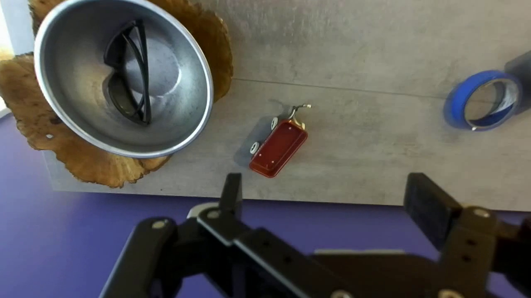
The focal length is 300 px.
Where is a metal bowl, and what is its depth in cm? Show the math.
Location: (81, 24)
Edges: (37, 79), (211, 79)
Span in the image = 211 - 37 = 174 px
True span ≈ 19.5 cm
Depth = focal length × true span / span in the image = 300 × 19.5 / 174 = 33.6 cm
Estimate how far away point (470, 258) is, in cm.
8.4
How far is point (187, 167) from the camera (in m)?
0.518
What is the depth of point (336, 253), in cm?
9.7
